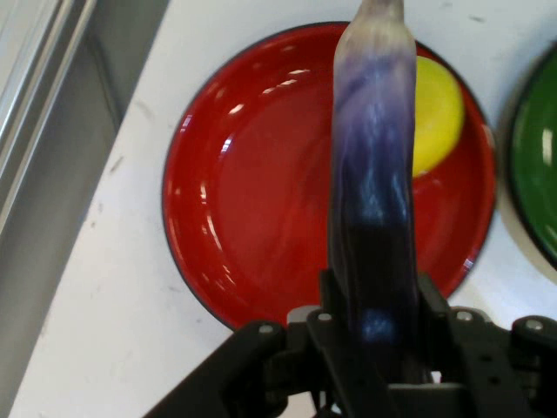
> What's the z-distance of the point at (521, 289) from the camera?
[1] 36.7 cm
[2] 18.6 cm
1
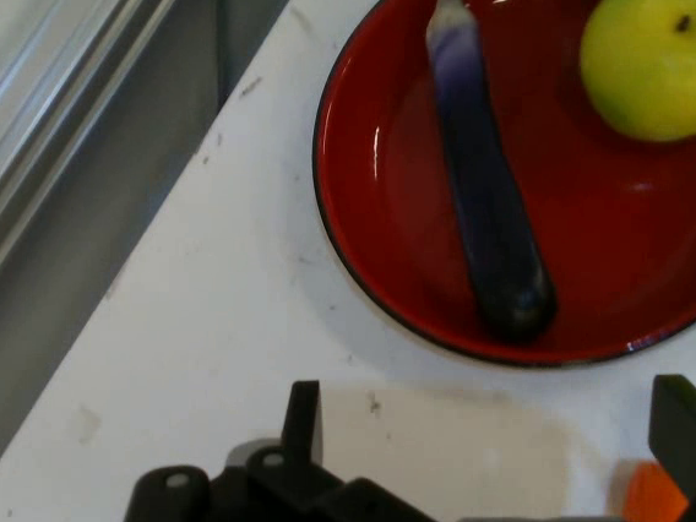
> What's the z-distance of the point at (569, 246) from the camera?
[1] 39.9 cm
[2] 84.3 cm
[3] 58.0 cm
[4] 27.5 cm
1
